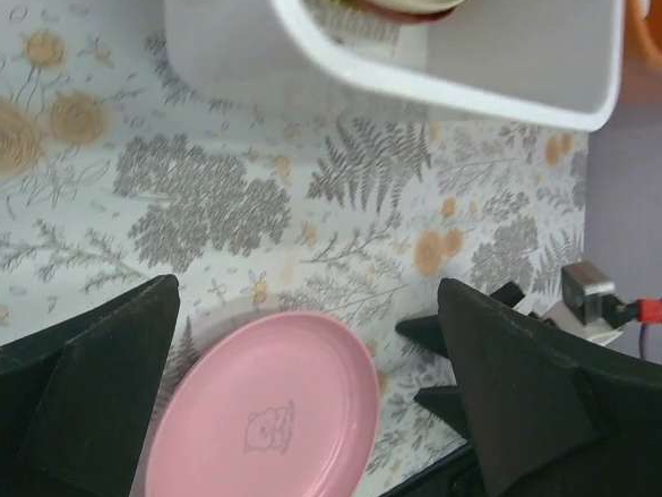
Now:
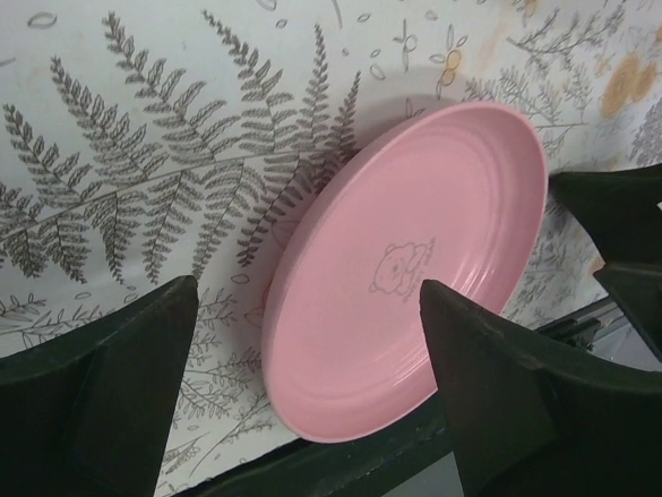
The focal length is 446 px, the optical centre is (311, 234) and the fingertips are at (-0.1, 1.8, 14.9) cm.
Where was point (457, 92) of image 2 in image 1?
[272, 303]
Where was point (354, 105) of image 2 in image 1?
[191, 334]
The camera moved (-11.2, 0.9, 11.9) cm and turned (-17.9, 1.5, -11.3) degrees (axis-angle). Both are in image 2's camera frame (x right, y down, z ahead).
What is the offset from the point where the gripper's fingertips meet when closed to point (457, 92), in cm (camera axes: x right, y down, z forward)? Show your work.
Match in image 1: (272, 303)
Lens distortion: small
Without the rotation = (272, 303) rotated by (17.9, -1.5, 11.3) degrees = (261, 153)
Parallax in x = 261 - 457 = -196 px
Pixels from centre = 261 - 311 = -50 px
Depth = (focal length * move right - pixels from centre * move ahead) / parallax = (446 * (-11.2) - (-50) * 11.9) / (-196) = (-4995.2 - (-595)) / (-196) = -4400.2 / (-196) = 22.4 cm
Right of the camera = (x - centre x) * depth / focal length = (457 - 311) * 22.4 / 446 = 7.3 cm
Down from the camera = (y - centre y) * depth / focal length = (92 - 234) * 22.4 / 446 = -7.1 cm
Offset = (right, down, depth) - fingertips = (7.3, -7.1, 22.4) - (-0.1, 1.8, 14.9) = (7.4, -8.9, 7.5) cm
Is that point where the fingertips would close? no
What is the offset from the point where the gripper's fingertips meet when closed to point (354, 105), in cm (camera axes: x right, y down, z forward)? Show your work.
Match in image 1: (191, 334)
Lens distortion: small
Without the rotation = (191, 334) rotated by (17.9, -1.5, 11.3) degrees = (176, 168)
Parallax in x = 176 - 354 = -178 px
Pixels from centre = 176 - 311 = -135 px
Depth = (focal length * move right - pixels from centre * move ahead) / parallax = (446 * (-11.2) - (-135) * 11.9) / (-178) = (-4995.2 - (-1606.5)) / (-178) = -3388.7 / (-178) = 19.0 cm
Right of the camera = (x - centre x) * depth / focal length = (354 - 311) * 19.0 / 446 = 1.8 cm
Down from the camera = (y - centre y) * depth / focal length = (105 - 234) * 19.0 / 446 = -5.5 cm
Offset = (right, down, depth) - fingertips = (1.8, -5.5, 19.0) - (-0.1, 1.8, 14.9) = (1.9, -7.3, 4.1) cm
Is that point where the fingertips would close? no
